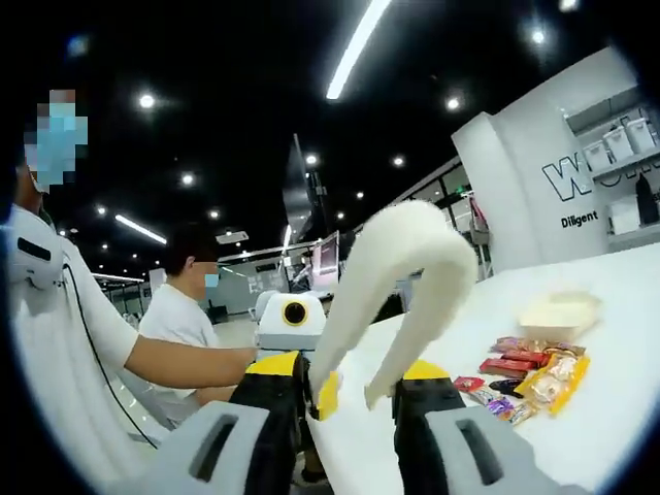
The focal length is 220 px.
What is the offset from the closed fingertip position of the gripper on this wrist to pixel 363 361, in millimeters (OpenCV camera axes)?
(35, 165, 299)

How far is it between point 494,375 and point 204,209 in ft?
14.507

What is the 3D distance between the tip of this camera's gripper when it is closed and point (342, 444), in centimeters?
16.4

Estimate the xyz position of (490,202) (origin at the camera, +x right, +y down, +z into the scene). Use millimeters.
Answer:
(1857, -693, 2209)

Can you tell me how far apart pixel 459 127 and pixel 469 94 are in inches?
30.47

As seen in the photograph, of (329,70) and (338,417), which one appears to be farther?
(329,70)

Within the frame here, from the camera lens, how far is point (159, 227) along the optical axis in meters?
3.330

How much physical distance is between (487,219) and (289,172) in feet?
8.106

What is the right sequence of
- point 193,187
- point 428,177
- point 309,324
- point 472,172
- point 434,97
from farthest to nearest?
point 428,177, point 193,187, point 472,172, point 434,97, point 309,324

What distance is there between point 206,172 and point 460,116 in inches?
148.10

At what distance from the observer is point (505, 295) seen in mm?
574

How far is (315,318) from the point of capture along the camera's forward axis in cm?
22.5

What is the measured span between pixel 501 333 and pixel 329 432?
0.371 m

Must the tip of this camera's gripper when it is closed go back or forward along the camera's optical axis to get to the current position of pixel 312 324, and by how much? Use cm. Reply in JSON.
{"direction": "forward", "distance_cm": 9.4}

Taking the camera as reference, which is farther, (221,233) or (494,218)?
(221,233)

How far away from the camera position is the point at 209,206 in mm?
3414

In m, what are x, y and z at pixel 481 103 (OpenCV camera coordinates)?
(1.859, -2.065, 1.908)

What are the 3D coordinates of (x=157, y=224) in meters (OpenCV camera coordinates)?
(-3.766, -0.689, 3.221)

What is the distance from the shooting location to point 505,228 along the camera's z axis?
2059mm

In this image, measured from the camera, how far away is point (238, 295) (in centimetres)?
434.8

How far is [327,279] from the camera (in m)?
0.958

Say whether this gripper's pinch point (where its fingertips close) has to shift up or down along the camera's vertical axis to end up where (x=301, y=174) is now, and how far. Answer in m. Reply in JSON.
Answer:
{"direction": "up", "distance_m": 0.402}

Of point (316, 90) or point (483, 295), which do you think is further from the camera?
point (316, 90)

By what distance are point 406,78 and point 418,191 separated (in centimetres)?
274.5

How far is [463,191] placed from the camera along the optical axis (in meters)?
3.210

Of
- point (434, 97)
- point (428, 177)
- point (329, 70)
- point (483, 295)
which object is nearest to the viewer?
point (483, 295)

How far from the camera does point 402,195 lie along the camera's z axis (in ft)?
15.426
